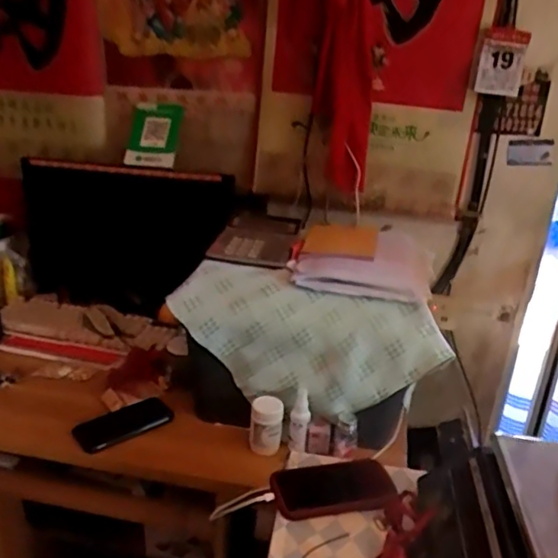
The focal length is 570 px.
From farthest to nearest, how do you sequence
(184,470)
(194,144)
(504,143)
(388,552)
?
(194,144), (504,143), (184,470), (388,552)

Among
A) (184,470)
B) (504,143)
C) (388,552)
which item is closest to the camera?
(388,552)

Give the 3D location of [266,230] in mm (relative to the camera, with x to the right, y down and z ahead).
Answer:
(-26, -100, 1189)

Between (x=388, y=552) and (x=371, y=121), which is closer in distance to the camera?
(x=388, y=552)

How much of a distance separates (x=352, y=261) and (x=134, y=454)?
51.3cm

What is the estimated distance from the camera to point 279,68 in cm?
122.6

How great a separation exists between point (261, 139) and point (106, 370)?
619 mm

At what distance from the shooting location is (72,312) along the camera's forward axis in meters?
1.499

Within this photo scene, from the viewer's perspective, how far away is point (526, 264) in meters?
1.356

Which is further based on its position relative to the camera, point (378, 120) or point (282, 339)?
point (378, 120)

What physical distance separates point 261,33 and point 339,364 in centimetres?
75.3

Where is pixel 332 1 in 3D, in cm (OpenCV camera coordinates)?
(10.4, -53.6, 110.5)

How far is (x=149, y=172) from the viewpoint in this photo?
1425 mm

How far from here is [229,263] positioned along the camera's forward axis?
108.9 cm

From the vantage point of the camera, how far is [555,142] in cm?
121.5

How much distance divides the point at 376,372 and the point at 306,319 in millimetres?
143

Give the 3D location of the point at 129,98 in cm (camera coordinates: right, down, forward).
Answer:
(-38.4, -46.4, 147.4)

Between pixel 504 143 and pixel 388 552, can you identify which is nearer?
pixel 388 552

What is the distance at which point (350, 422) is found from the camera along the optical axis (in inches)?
38.07

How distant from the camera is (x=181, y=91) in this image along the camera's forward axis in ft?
4.618

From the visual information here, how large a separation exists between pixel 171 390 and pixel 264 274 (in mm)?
332

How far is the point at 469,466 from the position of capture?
2.242ft

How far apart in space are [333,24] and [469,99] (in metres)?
0.323
